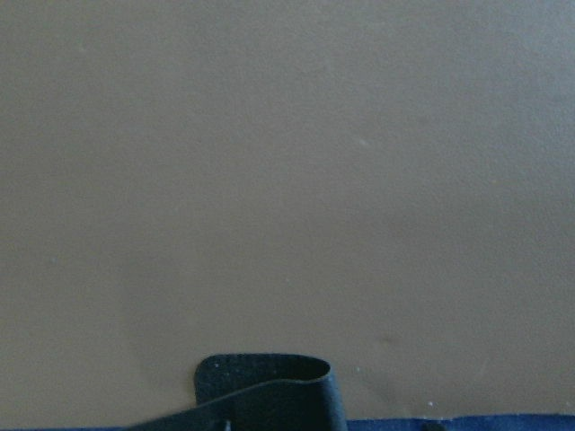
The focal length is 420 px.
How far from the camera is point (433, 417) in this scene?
0.514 feet

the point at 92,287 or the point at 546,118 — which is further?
the point at 92,287

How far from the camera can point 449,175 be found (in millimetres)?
148

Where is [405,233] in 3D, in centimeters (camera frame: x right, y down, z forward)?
(4.3, 0.7, 15.2)

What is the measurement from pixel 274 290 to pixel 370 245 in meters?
0.040

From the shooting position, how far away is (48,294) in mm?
171

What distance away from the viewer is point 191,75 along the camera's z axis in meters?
0.155

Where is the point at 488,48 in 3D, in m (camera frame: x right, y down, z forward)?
(0.068, -0.057, 0.142)

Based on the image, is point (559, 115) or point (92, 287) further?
point (92, 287)

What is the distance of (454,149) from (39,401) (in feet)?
0.646

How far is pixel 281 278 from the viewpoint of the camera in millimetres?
159

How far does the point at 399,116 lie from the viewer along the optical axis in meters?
0.148

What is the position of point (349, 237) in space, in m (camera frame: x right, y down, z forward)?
(0.023, 0.009, 0.154)

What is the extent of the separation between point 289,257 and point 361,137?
0.169 ft

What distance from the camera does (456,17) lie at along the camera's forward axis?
14.2cm

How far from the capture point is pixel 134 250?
0.165 metres

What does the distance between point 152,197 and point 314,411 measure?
0.326 ft

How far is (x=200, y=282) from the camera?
0.533 ft

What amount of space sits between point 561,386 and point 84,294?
0.186 meters

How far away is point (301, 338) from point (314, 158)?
2.72 inches
